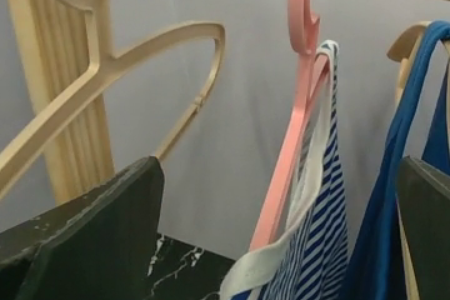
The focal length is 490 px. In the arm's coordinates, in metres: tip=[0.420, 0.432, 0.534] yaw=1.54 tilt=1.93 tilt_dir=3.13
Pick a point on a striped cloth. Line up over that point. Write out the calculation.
Striped cloth: at (279, 291)
Going straight down, the gripper lands at: (270, 298)
Error right in the picture ≈ 0.004 m
Error up in the picture ≈ 0.017 m
Picture right, in the arm's axes = (cos(yaw), sin(yaw)) = (cos(1.54), sin(1.54)) = (0.031, 1.000)
Picture up, in the arm's axes = (-sin(yaw), cos(yaw)) = (-1.000, 0.031)
Move = error right × picture right + error up × picture up = 0.004 × (0.031, 1.000) + 0.017 × (-1.000, 0.031) = (-0.017, 0.005) m
Goal = tip + move = (0.420, 0.432) + (-0.017, 0.005) = (0.403, 0.437) m
Distance to move = √((-0.017)² + 0.005²) = 0.018 m
Lined up to begin with (within 0.02 m)? 0.018 < 0.02, so yes
